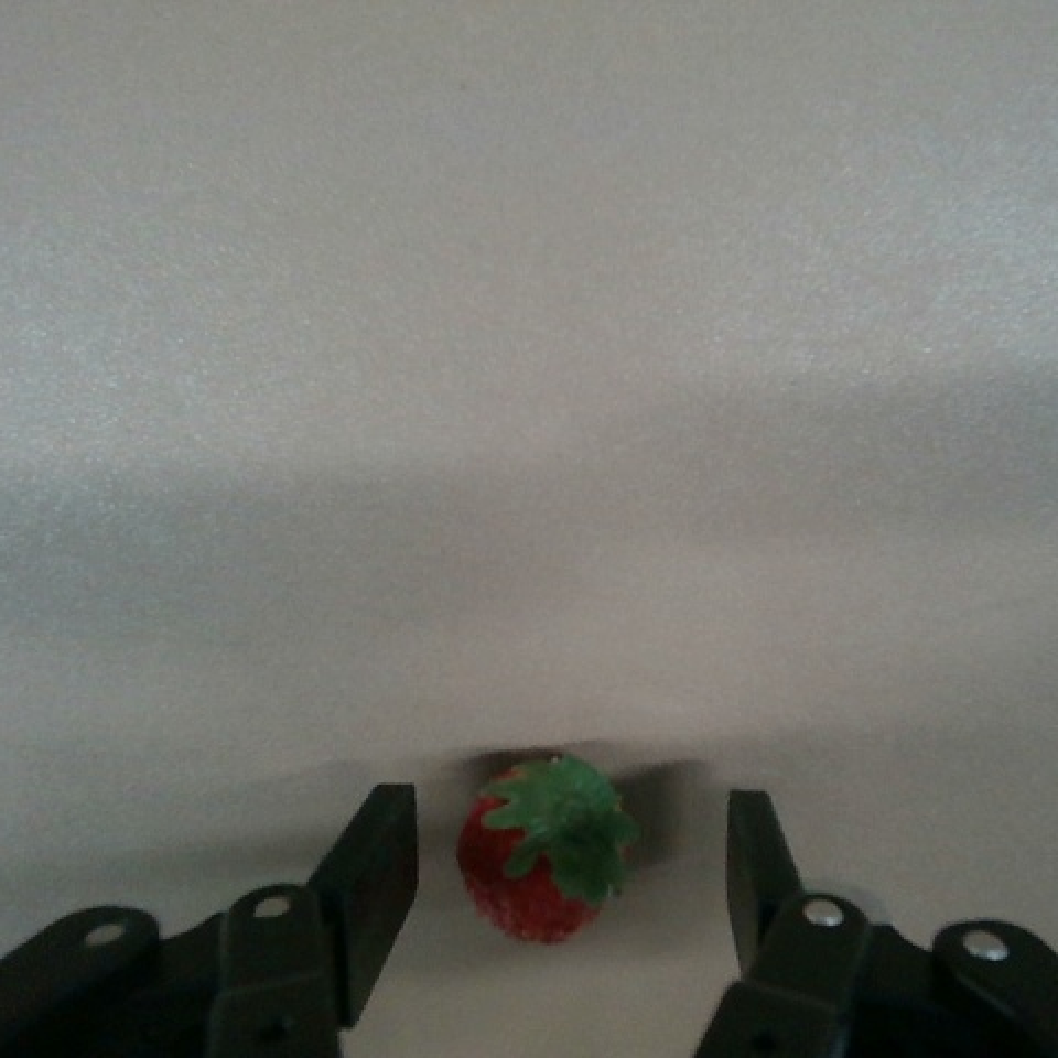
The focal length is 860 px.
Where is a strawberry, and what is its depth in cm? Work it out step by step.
Position in the image: (545, 832)
Endpoints: (480, 912), (609, 783)
Size in the image = √((609 − 480)² + (912 − 783)²) = 182 px
True size ≈ 3.4 cm
Distance = focal length × true size / size in the image = 860 × 3.4 / 182 = 16.1 cm
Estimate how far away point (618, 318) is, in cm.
15.8
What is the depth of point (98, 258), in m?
0.154
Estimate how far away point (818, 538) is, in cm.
16.5
